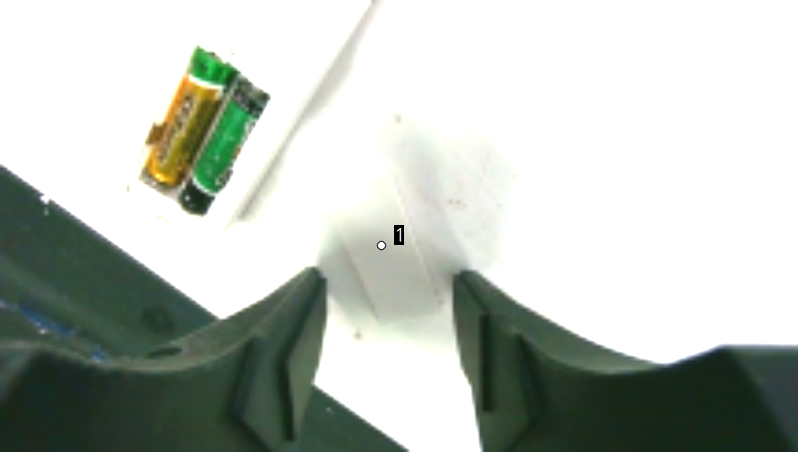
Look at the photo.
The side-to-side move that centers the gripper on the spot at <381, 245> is 2 millimetres left.
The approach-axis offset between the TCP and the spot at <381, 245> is 6 millimetres.
